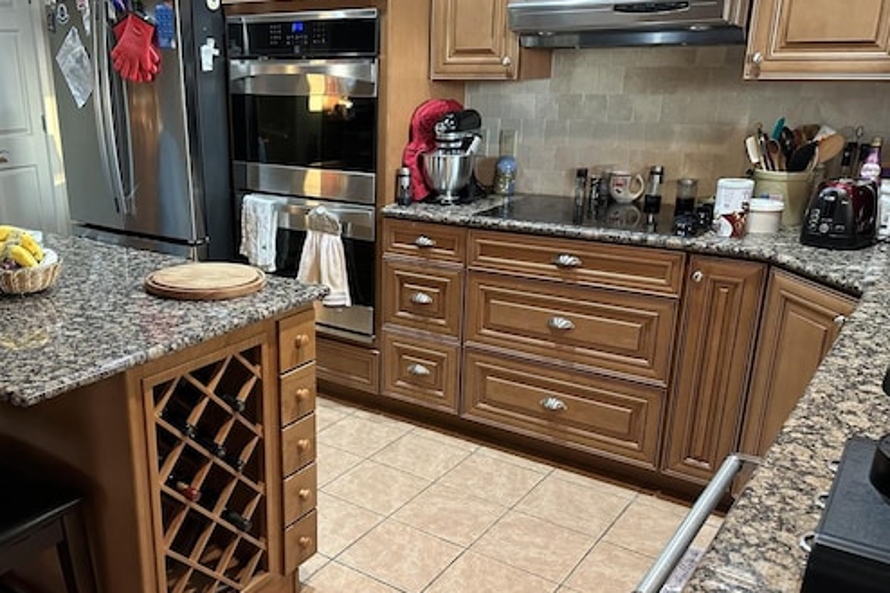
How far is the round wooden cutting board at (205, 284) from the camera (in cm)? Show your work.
Edge pixels: (144, 281), (265, 281)
True size across the line of sight ≈ 29.2 cm
Apparent size = 265 − 144 = 121 px
Focal length ≈ 810 px
Depth = focal length × true size ÷ apparent size = 810 × 29.2 ÷ 121 = 195.5 cm
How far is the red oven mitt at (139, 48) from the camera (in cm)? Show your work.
Edge pixels: (135, 13), (135, 83)
True size across the line of sight ≈ 29.3 cm
Apparent size = 83 − 13 = 70 px
Depth = focal length × true size ÷ apparent size = 810 × 29.3 ÷ 70 = 339.0 cm
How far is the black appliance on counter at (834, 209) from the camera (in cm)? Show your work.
Edge pixels: (804, 215), (877, 215)
True size across the line of sight ≈ 21.4 cm
Apparent size = 877 − 804 = 73 px
Depth = focal length × true size ÷ apparent size = 810 × 21.4 ÷ 73 = 237.5 cm
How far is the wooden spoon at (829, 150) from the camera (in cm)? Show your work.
Edge pixels: (809, 167), (843, 136)
True size across the line of sight ≈ 15.0 cm
Apparent size = √((843 − 809)² + (167 − 136)²) = 46 px
Depth = focal length × true size ÷ apparent size = 810 × 15.0 ÷ 46 = 264.1 cm
